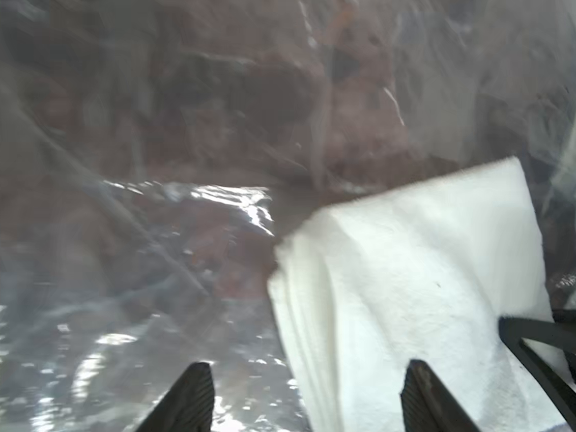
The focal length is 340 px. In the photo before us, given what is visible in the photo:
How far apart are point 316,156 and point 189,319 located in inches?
4.57

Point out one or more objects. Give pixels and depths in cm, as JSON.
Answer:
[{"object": "towel", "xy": [403, 261], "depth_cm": 20.5}]

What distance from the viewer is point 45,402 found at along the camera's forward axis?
185 mm

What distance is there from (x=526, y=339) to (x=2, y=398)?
0.292 m

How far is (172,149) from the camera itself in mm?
192

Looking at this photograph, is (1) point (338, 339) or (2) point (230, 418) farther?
(2) point (230, 418)

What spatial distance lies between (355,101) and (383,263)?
100mm

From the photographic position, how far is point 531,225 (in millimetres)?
238

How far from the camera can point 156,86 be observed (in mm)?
187

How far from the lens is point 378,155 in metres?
0.227

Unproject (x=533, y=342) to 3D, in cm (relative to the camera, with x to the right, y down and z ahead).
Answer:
(16.2, 7.7, 22.2)

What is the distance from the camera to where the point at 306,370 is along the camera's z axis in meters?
0.205

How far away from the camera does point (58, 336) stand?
0.185 m

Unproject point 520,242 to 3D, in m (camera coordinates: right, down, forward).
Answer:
(0.165, 0.017, 0.235)

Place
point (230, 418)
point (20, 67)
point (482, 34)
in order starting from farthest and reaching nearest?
point (482, 34) > point (230, 418) > point (20, 67)

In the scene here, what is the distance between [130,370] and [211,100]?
14.4 cm

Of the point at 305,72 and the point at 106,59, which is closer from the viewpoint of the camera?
the point at 106,59

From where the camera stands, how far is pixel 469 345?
0.219m
